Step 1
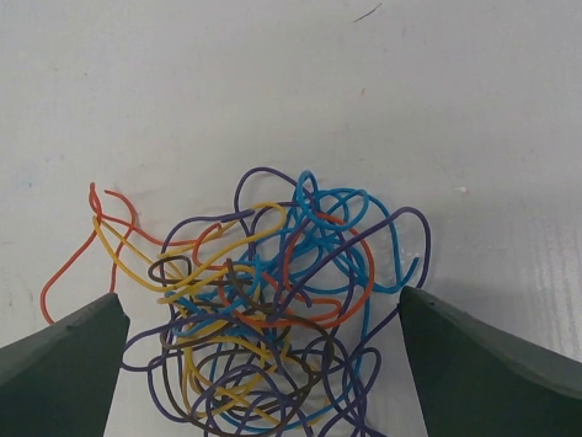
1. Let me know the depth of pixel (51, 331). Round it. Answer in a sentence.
The distance from the camera to pixel (51, 331) comes out to 11 cm.
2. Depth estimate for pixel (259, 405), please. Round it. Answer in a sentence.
Pixel (259, 405) is at a depth of 20 cm.
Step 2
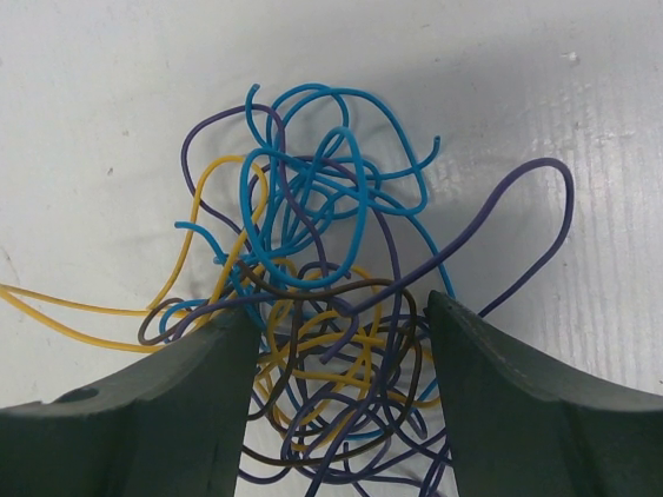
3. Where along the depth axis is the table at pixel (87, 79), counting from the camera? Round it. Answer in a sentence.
The table at pixel (87, 79) sits 18 cm from the camera.
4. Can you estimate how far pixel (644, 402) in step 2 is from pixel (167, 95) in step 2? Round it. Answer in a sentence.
Pixel (167, 95) in step 2 and pixel (644, 402) in step 2 sit about 17 cm from each other.
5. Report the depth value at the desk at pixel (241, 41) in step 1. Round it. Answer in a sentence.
The desk at pixel (241, 41) in step 1 sits 24 cm from the camera.
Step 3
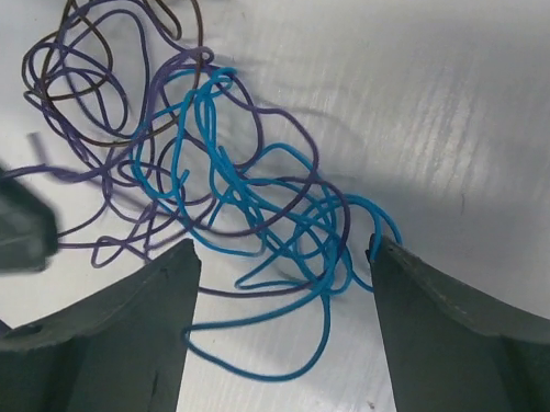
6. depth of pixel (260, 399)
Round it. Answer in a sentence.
The distance between the lens and pixel (260, 399) is 18 cm.
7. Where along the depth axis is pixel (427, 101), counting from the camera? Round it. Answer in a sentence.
From where the picture was taken, pixel (427, 101) is about 14 cm away.
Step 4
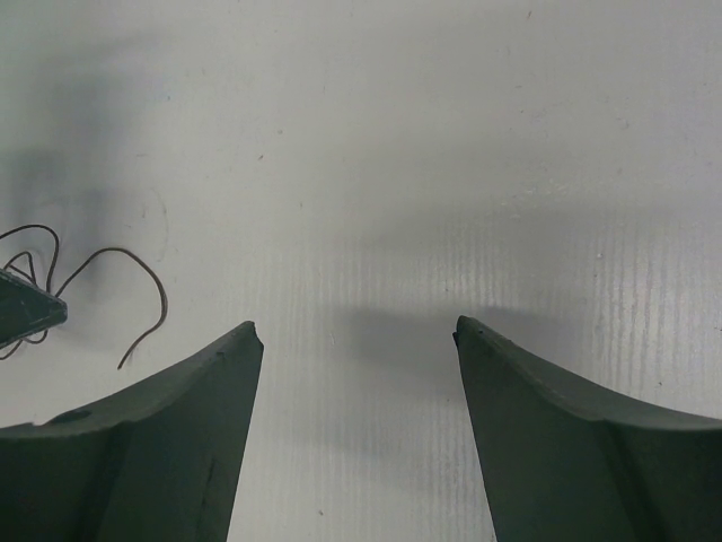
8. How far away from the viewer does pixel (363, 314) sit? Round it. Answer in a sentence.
In camera coordinates, pixel (363, 314) has a depth of 21 cm.
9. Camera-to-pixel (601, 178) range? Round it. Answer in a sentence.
The camera sees pixel (601, 178) at a depth of 18 cm.
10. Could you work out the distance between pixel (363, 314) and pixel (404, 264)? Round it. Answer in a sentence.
The vector from pixel (363, 314) to pixel (404, 264) has a length of 3 cm.
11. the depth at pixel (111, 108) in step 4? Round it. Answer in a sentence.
Pixel (111, 108) in step 4 is at a depth of 28 cm.
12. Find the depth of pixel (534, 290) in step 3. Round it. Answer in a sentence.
The depth of pixel (534, 290) in step 3 is 13 cm.
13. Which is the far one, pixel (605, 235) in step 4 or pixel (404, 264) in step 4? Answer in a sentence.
Between pixel (605, 235) in step 4 and pixel (404, 264) in step 4, the one lying at greater depth is pixel (404, 264) in step 4.
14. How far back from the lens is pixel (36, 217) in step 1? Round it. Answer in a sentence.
The camera is separated from pixel (36, 217) in step 1 by 27 cm.
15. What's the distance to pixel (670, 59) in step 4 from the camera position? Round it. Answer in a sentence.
The distance between the lens and pixel (670, 59) in step 4 is 18 cm.
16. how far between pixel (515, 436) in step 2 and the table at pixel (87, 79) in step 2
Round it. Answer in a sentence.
The distance from pixel (515, 436) in step 2 to the table at pixel (87, 79) in step 2 is 19 cm.
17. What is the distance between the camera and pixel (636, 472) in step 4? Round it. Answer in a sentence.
The depth of pixel (636, 472) in step 4 is 5 cm.
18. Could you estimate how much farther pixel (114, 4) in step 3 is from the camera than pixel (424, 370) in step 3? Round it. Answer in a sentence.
Subtracting the depth of pixel (424, 370) in step 3 from that of pixel (114, 4) in step 3 gives 10 cm.
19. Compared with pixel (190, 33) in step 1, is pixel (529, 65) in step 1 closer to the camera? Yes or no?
Yes.
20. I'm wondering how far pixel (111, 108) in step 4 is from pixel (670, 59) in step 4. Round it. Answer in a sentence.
Going straight from pixel (670, 59) in step 4 to pixel (111, 108) in step 4 covers 31 cm.
